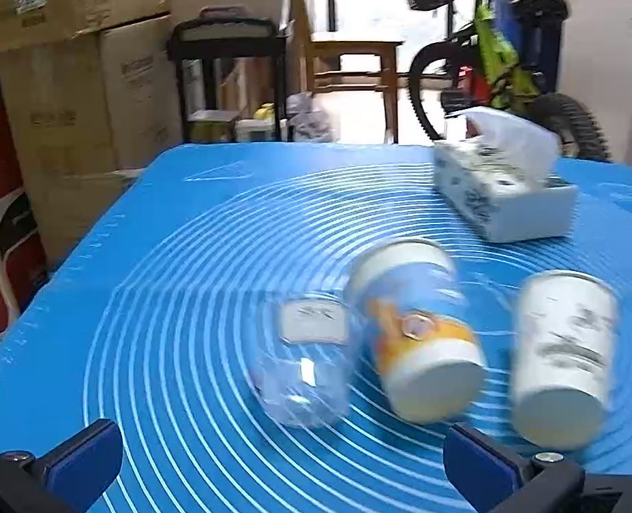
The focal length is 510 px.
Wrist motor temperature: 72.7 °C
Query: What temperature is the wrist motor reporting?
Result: The wrist motor is reporting 72.7 °C.
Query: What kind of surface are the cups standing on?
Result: A blue surface with white curved lines
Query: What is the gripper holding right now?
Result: Nothing
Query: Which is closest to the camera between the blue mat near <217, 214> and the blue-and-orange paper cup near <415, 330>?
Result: blue-and-orange paper cup
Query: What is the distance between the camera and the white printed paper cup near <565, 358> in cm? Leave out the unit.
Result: 22.2
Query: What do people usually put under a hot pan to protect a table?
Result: A trivet or heat-proof mat
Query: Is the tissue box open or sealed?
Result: The tissue box is open, with a tissue sticking out of the top.
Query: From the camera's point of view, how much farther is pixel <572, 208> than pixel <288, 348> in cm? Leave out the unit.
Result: 17.3
